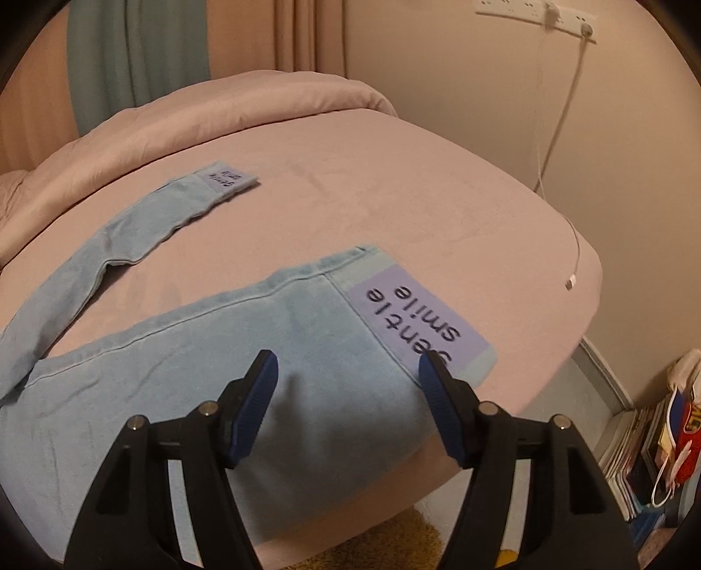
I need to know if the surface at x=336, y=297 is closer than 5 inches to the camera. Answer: no
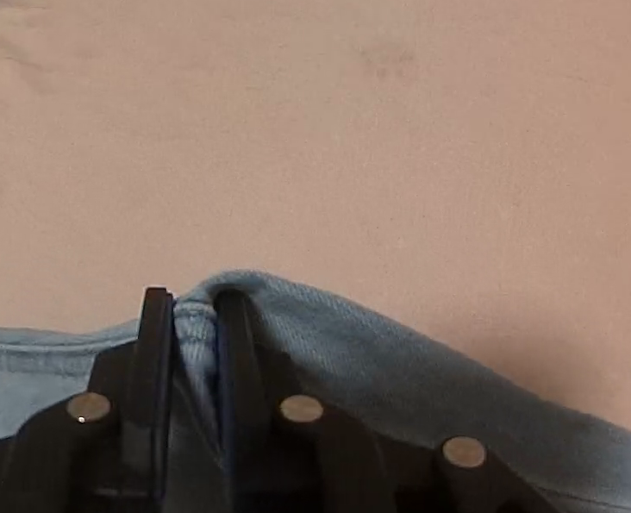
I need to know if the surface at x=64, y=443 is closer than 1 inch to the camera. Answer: no
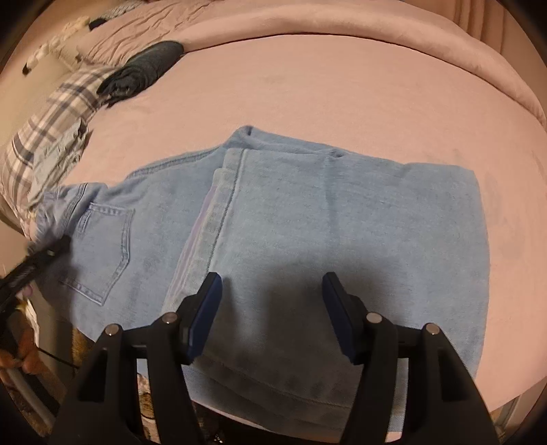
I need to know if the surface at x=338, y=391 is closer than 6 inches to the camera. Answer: yes
